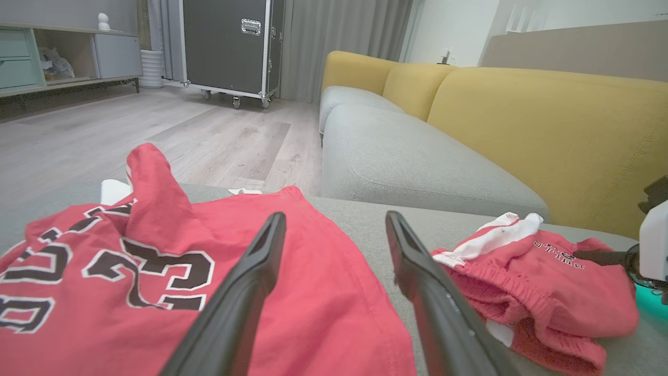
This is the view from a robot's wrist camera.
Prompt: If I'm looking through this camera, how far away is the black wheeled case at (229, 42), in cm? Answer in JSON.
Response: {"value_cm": 209.1}

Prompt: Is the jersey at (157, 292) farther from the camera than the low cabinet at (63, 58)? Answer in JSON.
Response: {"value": false}

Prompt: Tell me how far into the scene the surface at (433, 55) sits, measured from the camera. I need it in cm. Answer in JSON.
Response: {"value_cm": 222.9}

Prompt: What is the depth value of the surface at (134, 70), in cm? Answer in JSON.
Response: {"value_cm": 212.7}

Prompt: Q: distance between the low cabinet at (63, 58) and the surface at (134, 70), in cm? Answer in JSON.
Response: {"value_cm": 48.8}

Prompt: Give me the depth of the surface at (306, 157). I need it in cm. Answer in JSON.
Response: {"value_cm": 156.9}

